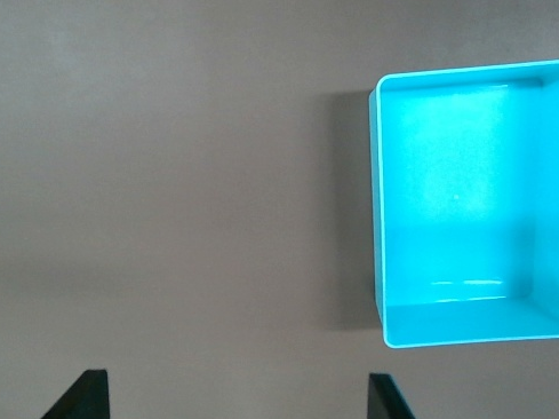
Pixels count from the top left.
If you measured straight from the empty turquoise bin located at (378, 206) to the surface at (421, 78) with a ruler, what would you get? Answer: 151 mm
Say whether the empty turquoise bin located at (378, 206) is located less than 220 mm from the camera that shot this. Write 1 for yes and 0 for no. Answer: 0
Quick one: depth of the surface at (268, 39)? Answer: 563 mm
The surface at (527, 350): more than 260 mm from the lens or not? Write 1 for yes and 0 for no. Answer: 1
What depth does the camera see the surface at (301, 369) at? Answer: 647 mm
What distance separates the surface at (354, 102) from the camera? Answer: 577 mm
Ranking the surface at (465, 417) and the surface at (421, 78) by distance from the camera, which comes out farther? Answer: The surface at (465, 417)
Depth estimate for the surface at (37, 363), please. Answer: 650 mm
